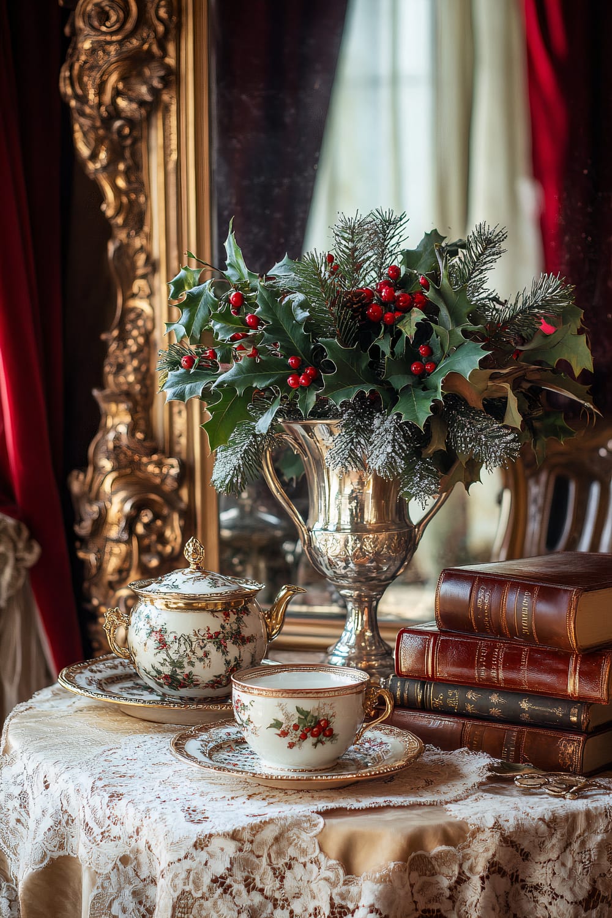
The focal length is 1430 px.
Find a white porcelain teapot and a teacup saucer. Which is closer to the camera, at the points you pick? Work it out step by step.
White porcelain teapot: at (196, 629), depth: about 102.1 cm
Teacup saucer: at (249, 765), depth: about 92.4 cm
Comparison: 92.4 < 102.1
Closer: teacup saucer
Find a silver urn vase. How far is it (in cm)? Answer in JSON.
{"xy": [351, 538], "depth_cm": 110.6}
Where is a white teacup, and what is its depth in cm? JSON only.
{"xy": [305, 713], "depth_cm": 89.5}
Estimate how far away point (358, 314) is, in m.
1.05
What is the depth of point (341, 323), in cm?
104.2
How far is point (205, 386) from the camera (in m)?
1.11
